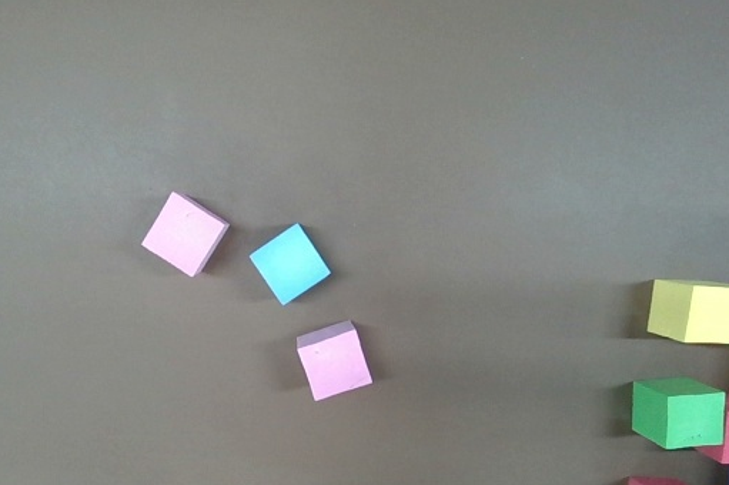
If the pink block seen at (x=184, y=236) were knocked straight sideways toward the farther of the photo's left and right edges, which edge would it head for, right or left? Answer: Right.
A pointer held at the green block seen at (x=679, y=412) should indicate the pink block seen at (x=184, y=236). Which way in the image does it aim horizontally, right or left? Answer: Left.
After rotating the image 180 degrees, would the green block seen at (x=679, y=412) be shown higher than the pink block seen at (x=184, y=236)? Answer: Yes.
